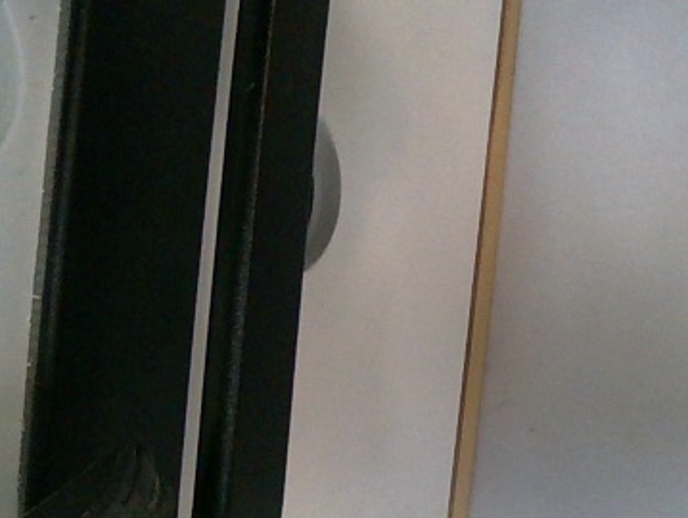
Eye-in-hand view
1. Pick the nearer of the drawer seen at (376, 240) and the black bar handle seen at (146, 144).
The black bar handle
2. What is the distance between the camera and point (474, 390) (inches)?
10.0 inches
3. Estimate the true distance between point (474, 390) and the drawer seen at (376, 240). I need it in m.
0.080 meters
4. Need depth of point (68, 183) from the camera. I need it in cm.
11.4 centimeters
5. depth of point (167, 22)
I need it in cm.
11.9 centimeters
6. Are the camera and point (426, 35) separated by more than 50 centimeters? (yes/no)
No
